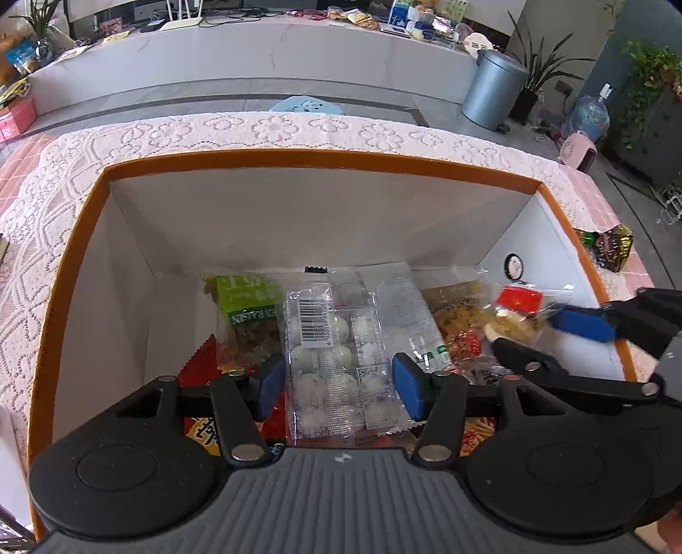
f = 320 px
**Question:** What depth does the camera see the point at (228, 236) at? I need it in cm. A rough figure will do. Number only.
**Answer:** 21

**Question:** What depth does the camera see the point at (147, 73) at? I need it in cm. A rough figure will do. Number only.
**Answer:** 109

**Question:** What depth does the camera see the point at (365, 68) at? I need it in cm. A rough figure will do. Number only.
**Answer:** 128

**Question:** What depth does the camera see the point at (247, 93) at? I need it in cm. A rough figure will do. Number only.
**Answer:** 118

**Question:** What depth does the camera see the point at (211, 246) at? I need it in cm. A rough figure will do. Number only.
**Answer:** 21

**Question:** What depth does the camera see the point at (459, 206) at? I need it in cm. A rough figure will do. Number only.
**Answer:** 21

